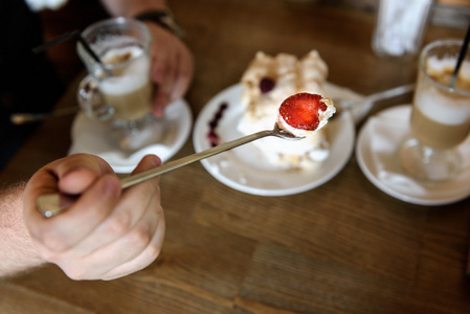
How far away does the white plate at (253, 161) sit from the point where this was shot? No need to be exact. Answer: ~0.62 m
how far the white plate at (253, 161) from the long handled spoon at (66, 201)
No need to be exact. Answer: ~0.26 m
Say how far the layered coffee drink at (128, 83) is from the layered pastry at (269, 99). No need to be exact. Answer: ~0.16 m
